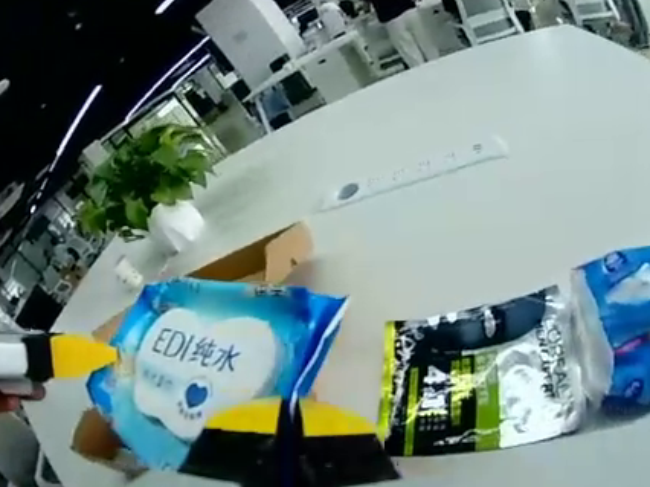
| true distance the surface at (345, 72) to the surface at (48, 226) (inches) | 234 |
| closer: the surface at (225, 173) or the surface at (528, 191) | surface at (528, 191) |
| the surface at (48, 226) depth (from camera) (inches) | 178 |
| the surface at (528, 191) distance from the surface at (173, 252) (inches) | 30 |
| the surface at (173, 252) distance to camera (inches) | 30 |
